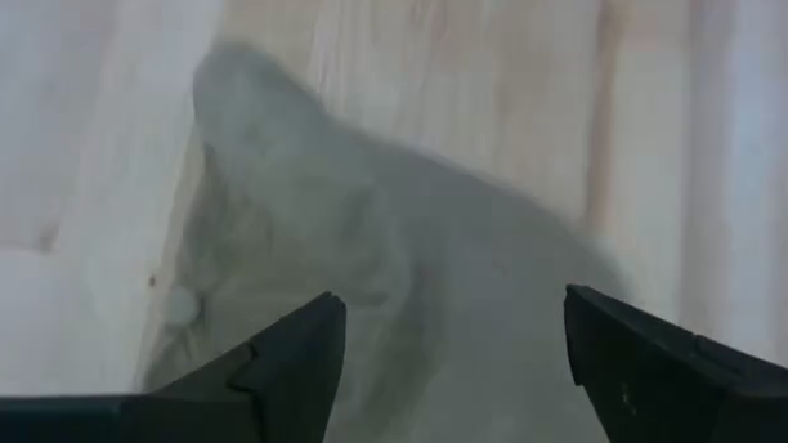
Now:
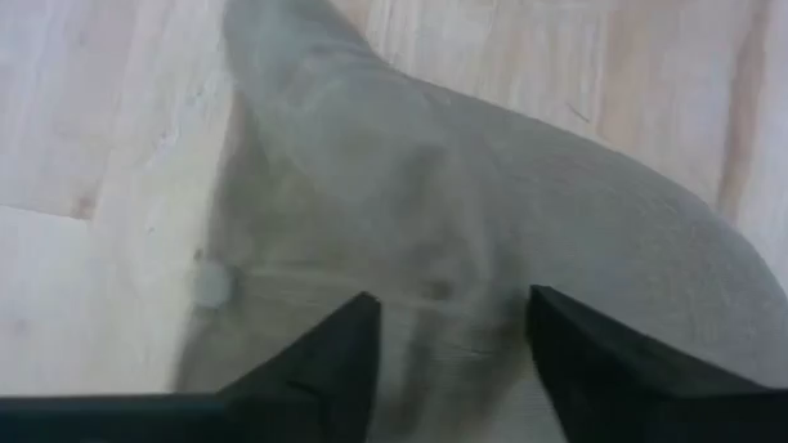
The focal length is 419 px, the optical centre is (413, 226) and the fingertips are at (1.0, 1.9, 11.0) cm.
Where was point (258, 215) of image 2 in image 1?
[220, 247]
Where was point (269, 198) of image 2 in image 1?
[230, 233]
